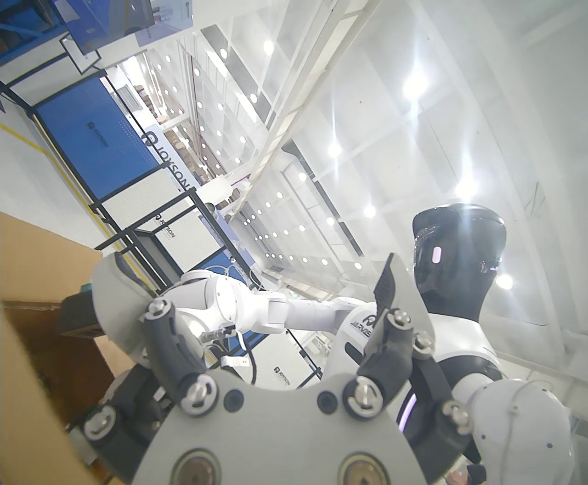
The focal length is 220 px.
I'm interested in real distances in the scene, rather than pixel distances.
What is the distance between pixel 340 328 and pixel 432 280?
0.239m

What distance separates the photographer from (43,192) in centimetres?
193.2

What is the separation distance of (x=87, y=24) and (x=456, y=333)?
319.4 centimetres

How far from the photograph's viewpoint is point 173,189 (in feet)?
10.148

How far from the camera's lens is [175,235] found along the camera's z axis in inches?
122.24

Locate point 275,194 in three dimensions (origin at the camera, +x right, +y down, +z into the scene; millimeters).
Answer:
(-164, -1544, 6528)

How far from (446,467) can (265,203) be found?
690.1 centimetres

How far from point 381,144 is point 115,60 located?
444.0 cm

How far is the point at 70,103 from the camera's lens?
2.671 meters

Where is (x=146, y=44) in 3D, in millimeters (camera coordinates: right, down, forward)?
(-1736, -2603, 2617)

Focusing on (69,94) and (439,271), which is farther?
(69,94)

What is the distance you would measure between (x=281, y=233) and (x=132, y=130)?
4.753 m

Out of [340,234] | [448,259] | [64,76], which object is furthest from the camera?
[340,234]

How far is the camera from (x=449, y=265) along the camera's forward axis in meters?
0.464

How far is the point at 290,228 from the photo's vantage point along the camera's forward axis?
267.91 inches

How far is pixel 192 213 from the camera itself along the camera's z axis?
3164mm

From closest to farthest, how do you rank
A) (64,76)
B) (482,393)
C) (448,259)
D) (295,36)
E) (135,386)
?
(135,386)
(482,393)
(448,259)
(64,76)
(295,36)

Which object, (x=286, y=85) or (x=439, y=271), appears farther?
(x=286, y=85)

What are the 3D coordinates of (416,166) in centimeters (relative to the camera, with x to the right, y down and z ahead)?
(258.2, -153.0, 407.7)

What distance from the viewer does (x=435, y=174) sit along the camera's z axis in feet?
13.023

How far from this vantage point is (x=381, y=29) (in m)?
3.443

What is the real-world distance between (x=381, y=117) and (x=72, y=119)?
495.6 cm

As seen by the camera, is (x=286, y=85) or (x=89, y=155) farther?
(x=286, y=85)
